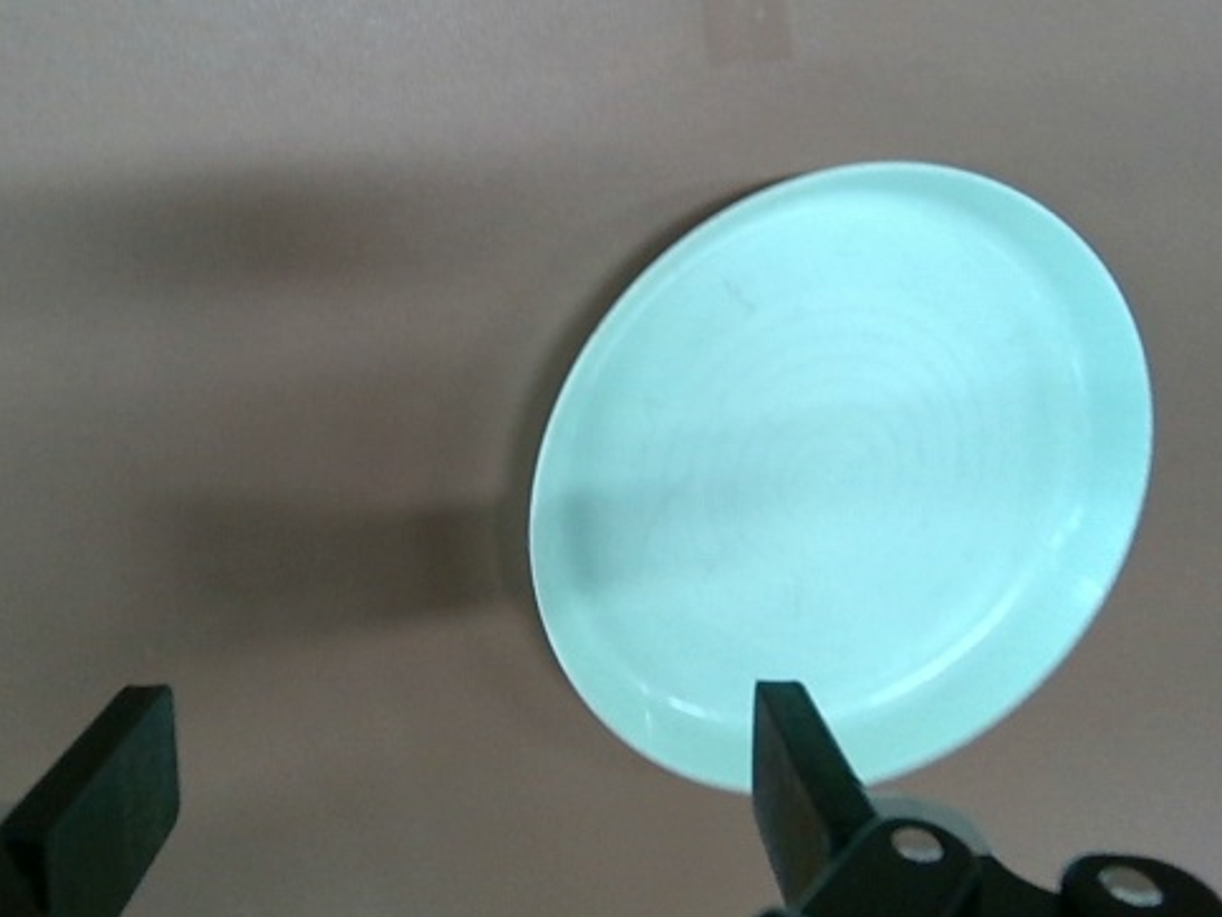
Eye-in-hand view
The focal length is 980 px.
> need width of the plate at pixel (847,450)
Approx. 7.2in
